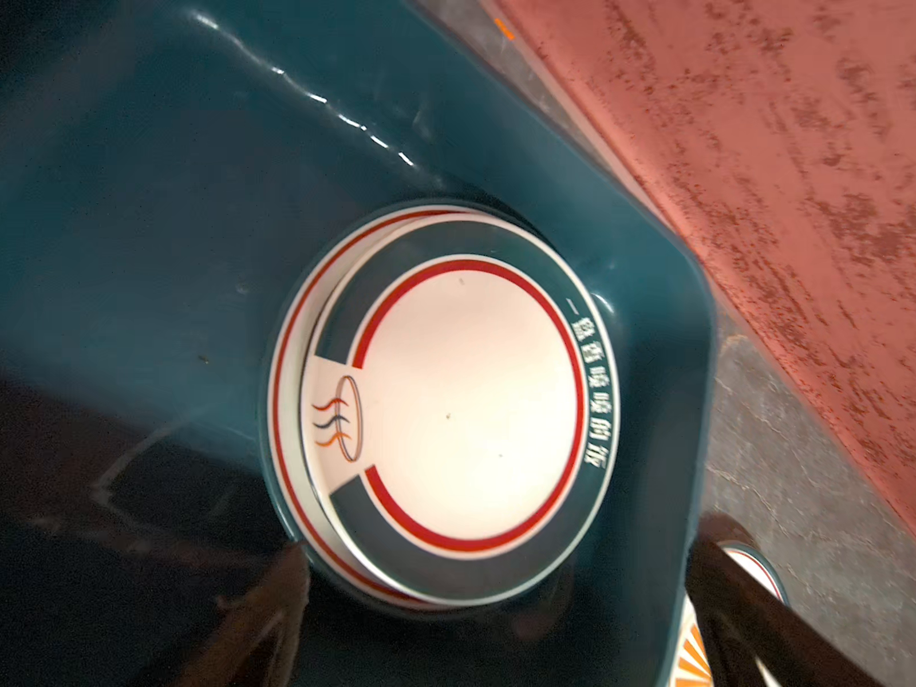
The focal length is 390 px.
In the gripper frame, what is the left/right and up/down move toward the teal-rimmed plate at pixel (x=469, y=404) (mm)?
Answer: left: 14, down: 36
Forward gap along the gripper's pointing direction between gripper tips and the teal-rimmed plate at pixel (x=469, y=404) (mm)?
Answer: 113
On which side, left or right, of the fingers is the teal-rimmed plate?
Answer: left
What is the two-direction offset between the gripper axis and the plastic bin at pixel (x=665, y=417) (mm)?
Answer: right: 106, down: 60
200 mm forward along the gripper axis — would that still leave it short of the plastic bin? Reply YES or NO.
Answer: NO
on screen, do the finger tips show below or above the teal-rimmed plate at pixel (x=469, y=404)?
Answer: below
